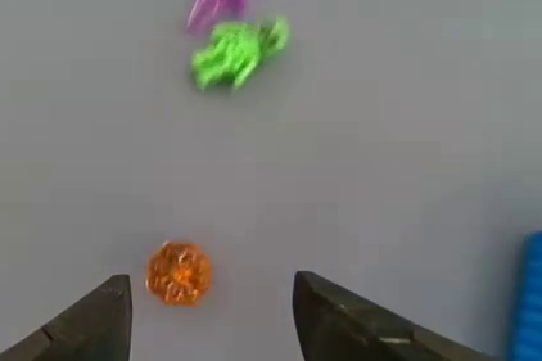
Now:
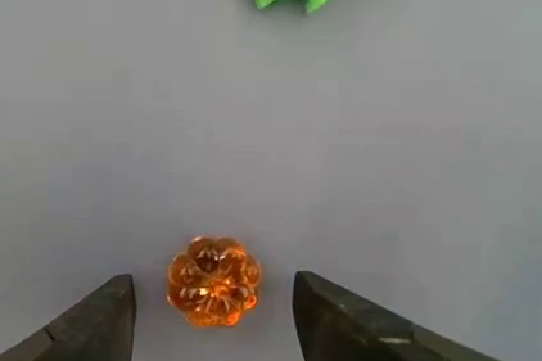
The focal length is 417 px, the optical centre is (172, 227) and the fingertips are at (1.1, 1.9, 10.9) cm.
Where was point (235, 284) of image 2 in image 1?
[194, 274]
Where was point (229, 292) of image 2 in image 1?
[189, 280]
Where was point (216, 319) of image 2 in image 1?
[182, 300]
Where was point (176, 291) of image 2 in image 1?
[152, 280]
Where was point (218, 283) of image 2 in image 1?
[182, 273]
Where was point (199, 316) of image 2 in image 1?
[169, 298]
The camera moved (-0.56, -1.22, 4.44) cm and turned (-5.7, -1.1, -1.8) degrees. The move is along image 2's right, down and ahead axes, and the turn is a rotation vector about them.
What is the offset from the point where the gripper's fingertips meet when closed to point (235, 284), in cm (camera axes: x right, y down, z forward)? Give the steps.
In image 1: (194, 274)
Lens distortion: small
With the camera's turn undone = (194, 274) rotated by (5.7, 1.1, 1.8) degrees = (201, 233)
Shift in y = 233 - 284 = -51 px
Pixels from centre = 233 - 227 = 6 px
Depth = (focal length * move down - pixels from centre * move ahead) / shift = (417 * (-1.22) - 6 * 4.44) / (-51) = (-508.74 - 26.64) / (-51) = -535.38 / (-51) = 10.5 cm
Right of the camera = (x - centre x) * depth / focal length = (235 - 172) * 10.5 / 417 = 1.6 cm
Down from the camera = (y - centre y) * depth / focal length = (284 - 227) * 10.5 / 417 = 1.4 cm
Offset = (right, down, depth) - fingertips = (1.6, 1.4, 10.5) - (1.1, 1.9, 10.9) = (0.5, -0.5, -0.4) cm
Between the fingers? yes
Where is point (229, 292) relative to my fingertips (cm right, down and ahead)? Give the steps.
In image 1: (189, 280)
Lens distortion: small
With the camera's turn undone = (189, 280) rotated by (5.7, 1.1, 1.8) degrees = (196, 239)
Shift in y = 239 - 292 = -53 px
Pixels from centre = 239 - 227 = 12 px
Depth = (focal length * move down - pixels from centre * move ahead) / shift = (417 * (-1.22) - 12 * 4.44) / (-53) = (-508.74 - 53.28) / (-53) = -562.02 / (-53) = 10.6 cm
Right of the camera = (x - centre x) * depth / focal length = (229 - 172) * 10.6 / 417 = 1.4 cm
Down from the camera = (y - centre y) * depth / focal length = (292 - 227) * 10.6 / 417 = 1.7 cm
Offset = (right, down, depth) - fingertips = (1.4, 1.7, 10.6) - (1.1, 1.9, 10.9) = (0.3, -0.2, -0.3) cm
Between the fingers? yes
